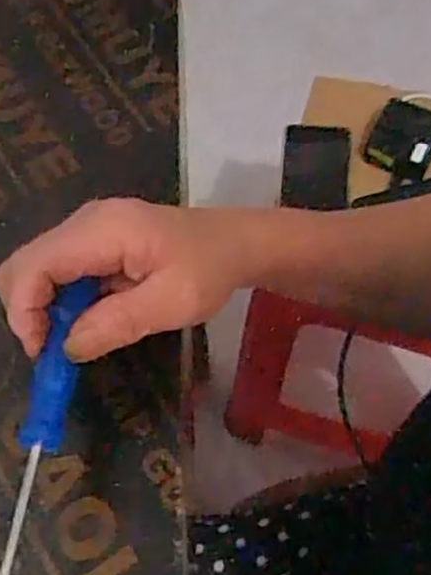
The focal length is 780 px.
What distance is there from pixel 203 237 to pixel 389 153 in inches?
21.45

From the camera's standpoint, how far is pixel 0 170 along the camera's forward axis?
1.531 feet

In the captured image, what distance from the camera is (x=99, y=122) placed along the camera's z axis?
0.48 m

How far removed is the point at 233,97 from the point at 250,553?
43.90 inches

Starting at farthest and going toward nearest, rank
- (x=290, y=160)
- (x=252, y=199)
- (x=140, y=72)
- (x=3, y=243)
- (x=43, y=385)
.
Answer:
(x=252, y=199), (x=290, y=160), (x=140, y=72), (x=3, y=243), (x=43, y=385)

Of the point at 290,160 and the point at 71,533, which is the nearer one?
the point at 71,533

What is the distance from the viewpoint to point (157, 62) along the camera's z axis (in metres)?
0.50

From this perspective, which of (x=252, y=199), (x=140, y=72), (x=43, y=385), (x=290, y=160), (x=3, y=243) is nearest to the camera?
(x=43, y=385)

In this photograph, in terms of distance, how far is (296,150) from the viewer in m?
0.89

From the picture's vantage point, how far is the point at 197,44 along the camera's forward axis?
1.48m

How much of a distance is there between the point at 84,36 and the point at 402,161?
445 mm

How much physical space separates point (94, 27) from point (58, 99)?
0.07 meters

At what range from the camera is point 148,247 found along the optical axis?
0.35 metres

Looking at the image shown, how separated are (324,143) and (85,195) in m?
0.48

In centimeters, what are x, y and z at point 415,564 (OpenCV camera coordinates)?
(13.4, 18.6, 51.3)

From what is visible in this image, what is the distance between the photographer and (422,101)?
2.872 feet

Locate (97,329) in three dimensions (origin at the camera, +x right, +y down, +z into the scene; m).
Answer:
(-0.051, 0.018, 0.341)

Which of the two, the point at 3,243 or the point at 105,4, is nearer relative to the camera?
the point at 3,243

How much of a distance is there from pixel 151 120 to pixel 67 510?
0.787 ft

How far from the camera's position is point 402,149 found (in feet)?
2.80

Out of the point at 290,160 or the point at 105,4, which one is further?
the point at 290,160

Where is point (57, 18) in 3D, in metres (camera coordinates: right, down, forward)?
(-0.104, -0.178, 0.524)

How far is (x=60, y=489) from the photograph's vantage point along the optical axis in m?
0.38
